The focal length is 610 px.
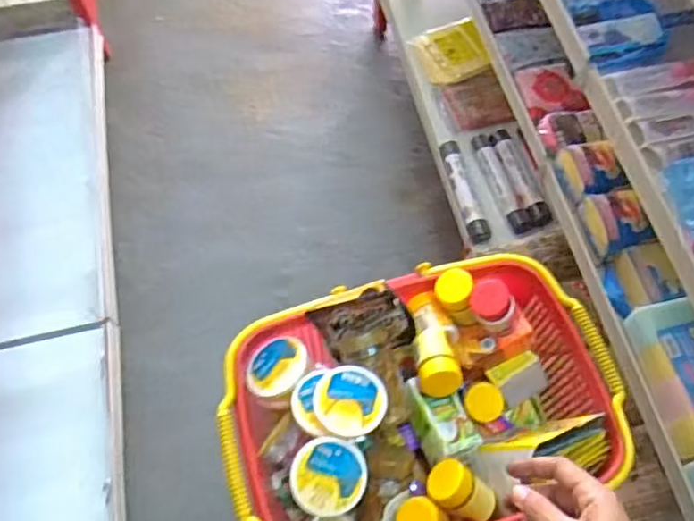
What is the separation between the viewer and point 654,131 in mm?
772

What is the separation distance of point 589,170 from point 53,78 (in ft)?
4.579

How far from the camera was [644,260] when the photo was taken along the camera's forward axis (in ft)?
2.964

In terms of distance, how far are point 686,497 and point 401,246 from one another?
88.2cm

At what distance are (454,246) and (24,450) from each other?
1.061m

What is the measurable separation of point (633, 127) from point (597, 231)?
0.211 metres

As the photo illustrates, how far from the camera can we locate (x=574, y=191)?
0.988m

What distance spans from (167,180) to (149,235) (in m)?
0.199

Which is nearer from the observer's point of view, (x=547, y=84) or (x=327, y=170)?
(x=547, y=84)

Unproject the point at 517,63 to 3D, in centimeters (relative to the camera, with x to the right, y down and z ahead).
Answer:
(33.5, -38.7, 117.6)

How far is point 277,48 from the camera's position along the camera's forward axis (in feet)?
6.200

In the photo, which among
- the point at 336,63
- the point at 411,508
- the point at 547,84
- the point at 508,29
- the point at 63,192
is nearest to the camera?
the point at 411,508

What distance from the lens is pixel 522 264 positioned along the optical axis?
2.355 feet

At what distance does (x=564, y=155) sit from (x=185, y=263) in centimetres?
97.0

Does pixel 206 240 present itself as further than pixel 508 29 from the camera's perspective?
Yes

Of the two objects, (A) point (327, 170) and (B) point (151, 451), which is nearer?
(B) point (151, 451)

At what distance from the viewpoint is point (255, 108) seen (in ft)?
5.981

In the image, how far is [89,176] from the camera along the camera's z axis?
1.560m

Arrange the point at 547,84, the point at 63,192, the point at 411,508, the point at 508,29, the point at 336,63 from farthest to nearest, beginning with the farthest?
the point at 336,63 > the point at 63,192 > the point at 508,29 > the point at 547,84 > the point at 411,508

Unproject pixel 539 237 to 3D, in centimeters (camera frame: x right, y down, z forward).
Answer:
(40.3, -4.9, 124.7)

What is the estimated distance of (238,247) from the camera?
1.572 m

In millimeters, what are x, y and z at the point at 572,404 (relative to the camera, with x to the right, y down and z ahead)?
(274, 175, 724)

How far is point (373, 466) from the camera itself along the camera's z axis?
653 mm
